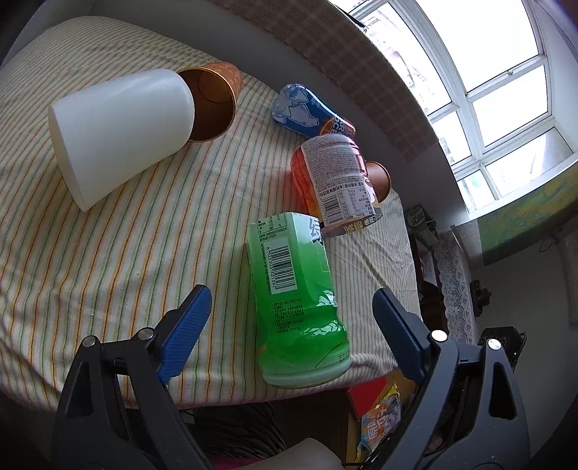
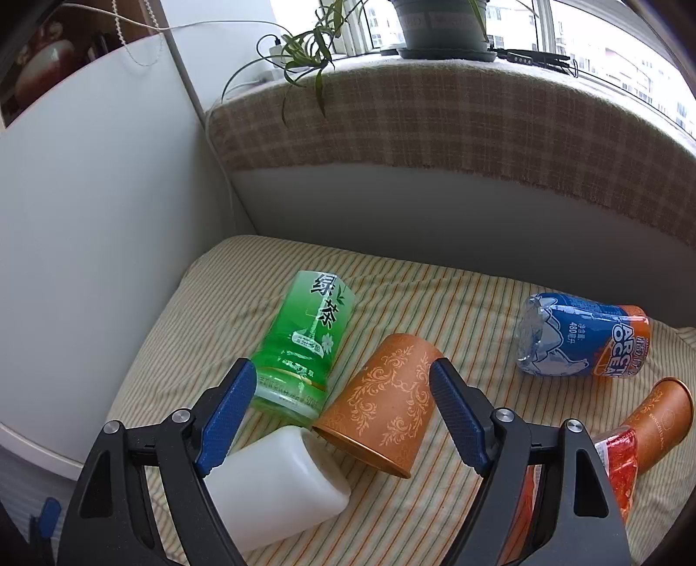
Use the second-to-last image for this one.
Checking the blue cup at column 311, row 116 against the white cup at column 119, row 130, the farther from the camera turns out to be the blue cup.
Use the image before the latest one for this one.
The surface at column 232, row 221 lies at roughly eighteen centimetres from the camera.
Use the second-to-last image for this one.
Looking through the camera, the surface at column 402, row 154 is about fifty-six centimetres away.
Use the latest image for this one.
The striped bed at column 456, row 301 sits twenty-four centimetres from the camera.
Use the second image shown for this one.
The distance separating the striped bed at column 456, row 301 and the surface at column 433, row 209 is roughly fifteen centimetres.
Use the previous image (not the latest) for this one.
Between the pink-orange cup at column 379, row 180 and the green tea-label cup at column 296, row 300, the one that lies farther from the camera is the pink-orange cup.
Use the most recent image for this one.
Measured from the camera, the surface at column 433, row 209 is thirty-two centimetres away.
